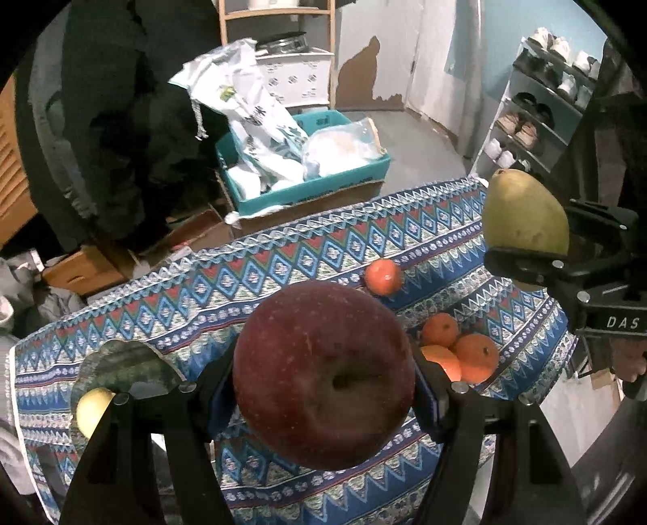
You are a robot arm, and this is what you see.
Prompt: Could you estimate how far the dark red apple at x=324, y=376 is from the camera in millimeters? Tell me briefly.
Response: I'd estimate 69 mm.

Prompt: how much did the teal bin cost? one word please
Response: unknown

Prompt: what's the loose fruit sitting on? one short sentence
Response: it's on a table covered with a blue patterned cloth.

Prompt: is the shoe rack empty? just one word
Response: no

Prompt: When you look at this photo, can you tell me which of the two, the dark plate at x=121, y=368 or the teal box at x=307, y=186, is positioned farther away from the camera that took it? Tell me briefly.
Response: The more distant is the teal box.

